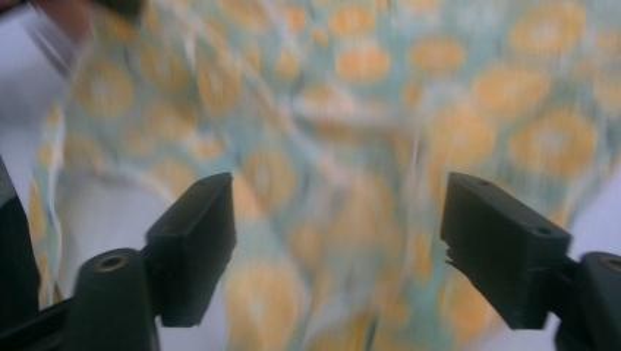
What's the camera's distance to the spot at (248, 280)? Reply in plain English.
The spot at (248, 280) lies at roughly 20.0 centimeters from the camera.

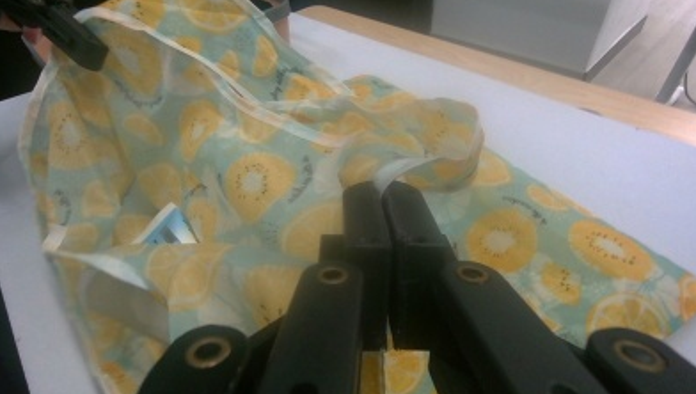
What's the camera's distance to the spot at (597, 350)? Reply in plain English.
The spot at (597, 350) lies at roughly 5.6 centimeters from the camera.

